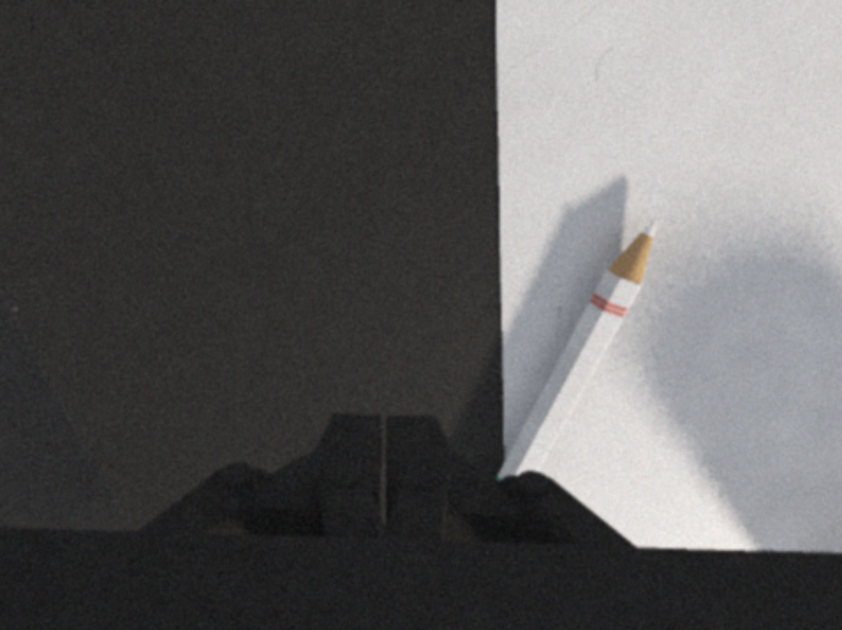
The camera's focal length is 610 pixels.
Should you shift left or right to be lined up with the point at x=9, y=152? Left.
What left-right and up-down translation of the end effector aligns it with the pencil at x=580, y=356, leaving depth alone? 0.05 metres to the right and 0.00 metres up.
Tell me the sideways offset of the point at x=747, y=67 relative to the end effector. 0.07 metres to the right.
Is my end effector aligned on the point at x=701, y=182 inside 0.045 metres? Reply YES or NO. NO.
